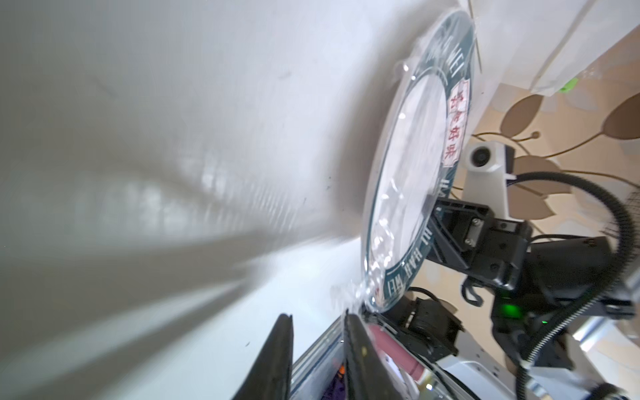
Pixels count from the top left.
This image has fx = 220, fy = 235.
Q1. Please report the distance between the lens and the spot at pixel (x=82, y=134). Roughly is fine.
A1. 3cm

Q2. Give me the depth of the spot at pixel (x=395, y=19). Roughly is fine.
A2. 8cm

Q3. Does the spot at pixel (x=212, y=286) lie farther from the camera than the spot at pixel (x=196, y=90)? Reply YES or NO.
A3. YES

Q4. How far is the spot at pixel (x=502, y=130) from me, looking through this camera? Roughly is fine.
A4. 58cm

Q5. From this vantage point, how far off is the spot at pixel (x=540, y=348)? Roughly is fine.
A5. 26cm

